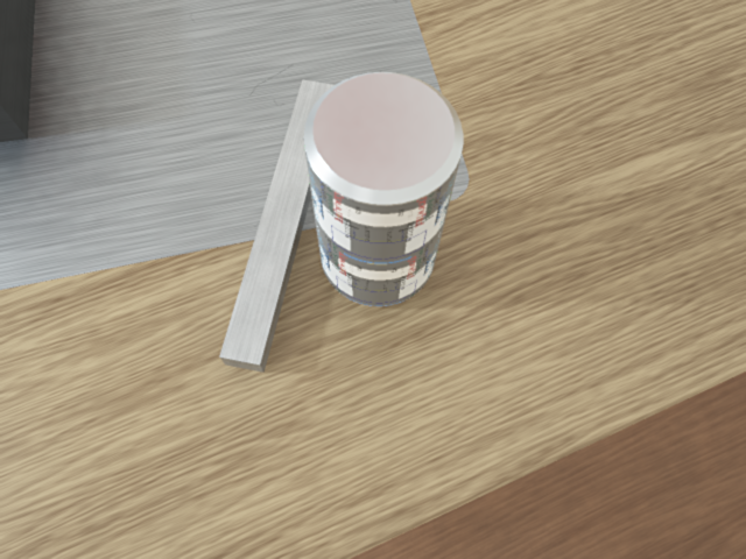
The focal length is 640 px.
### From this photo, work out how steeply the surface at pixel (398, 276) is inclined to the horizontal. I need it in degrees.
90

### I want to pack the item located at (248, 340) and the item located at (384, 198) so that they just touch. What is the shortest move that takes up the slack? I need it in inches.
0.6

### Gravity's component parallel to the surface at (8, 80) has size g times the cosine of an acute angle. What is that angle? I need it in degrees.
0

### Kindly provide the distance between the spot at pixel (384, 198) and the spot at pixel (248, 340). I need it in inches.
5.0

